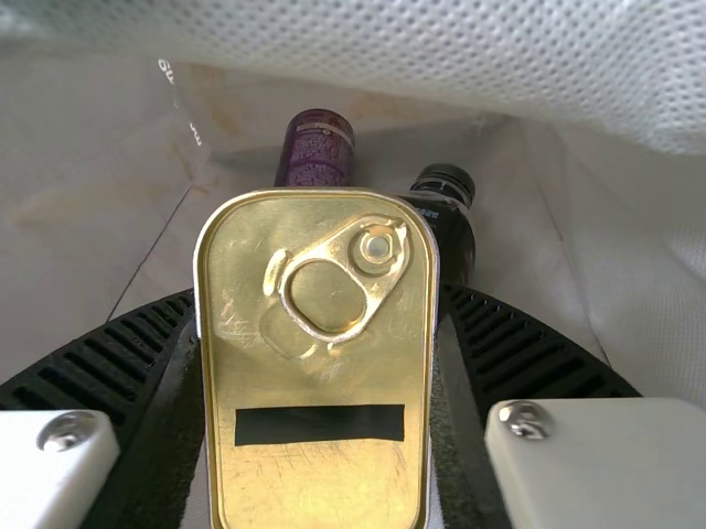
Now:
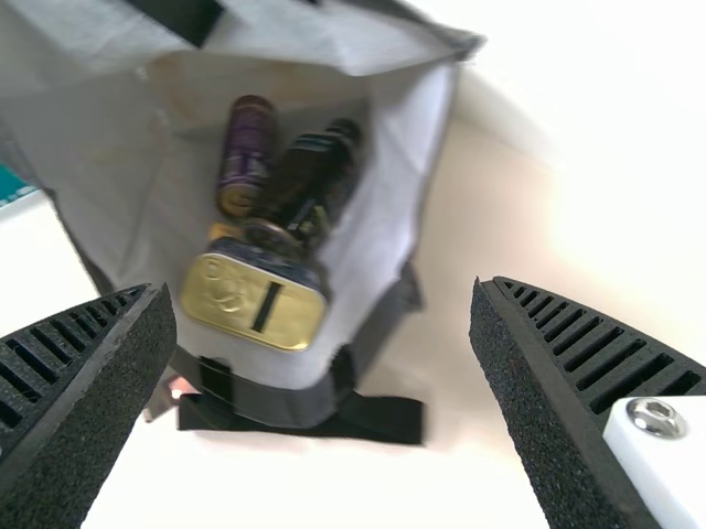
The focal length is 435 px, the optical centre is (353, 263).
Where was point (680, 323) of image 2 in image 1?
out of view
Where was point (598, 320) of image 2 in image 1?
on the gripper
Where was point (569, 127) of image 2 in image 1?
out of view
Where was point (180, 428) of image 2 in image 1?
out of view
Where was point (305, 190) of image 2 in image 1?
hidden
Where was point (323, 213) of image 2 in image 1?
hidden
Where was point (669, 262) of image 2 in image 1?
out of view
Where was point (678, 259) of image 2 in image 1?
out of view
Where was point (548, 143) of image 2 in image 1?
out of view
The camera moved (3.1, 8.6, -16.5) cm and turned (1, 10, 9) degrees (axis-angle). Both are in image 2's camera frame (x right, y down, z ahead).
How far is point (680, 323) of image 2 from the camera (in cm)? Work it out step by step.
Match in image 1: out of view, so can't triangulate
Depth by eye ~ 32.4 cm
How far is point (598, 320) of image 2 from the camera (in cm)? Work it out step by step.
Match in image 1: it moves with the camera, so can't triangulate
Depth by eye ~ 8.8 cm
